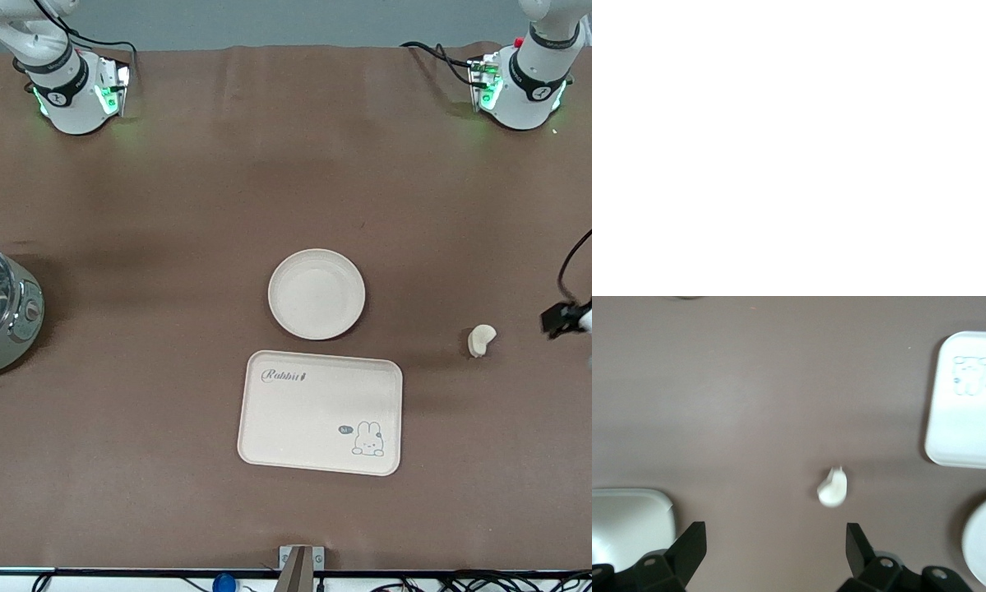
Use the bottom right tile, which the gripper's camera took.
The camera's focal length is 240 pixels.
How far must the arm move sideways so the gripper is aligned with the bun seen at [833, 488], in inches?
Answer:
For the bun seen at [833, 488]: 3.3 in to the right.
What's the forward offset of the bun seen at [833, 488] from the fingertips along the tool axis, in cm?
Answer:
25.3 cm more.
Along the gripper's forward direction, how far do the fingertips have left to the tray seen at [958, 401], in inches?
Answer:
About 10.0 in along the axis.
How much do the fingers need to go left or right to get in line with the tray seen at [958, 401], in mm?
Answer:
My estimate is 298 mm to the right.
